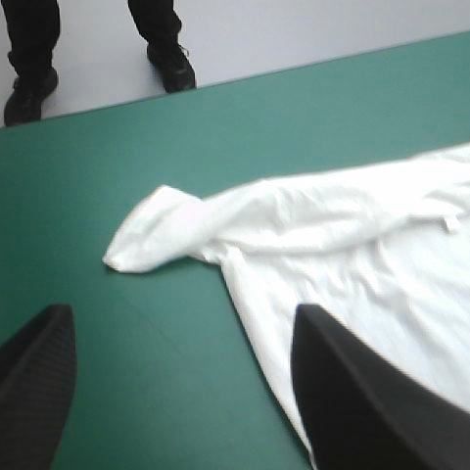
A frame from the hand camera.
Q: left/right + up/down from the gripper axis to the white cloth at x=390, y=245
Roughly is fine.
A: 20 centimetres right, then 12 centimetres down
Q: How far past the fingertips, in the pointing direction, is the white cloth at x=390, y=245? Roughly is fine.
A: 32 centimetres
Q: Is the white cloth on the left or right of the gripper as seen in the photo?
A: Right
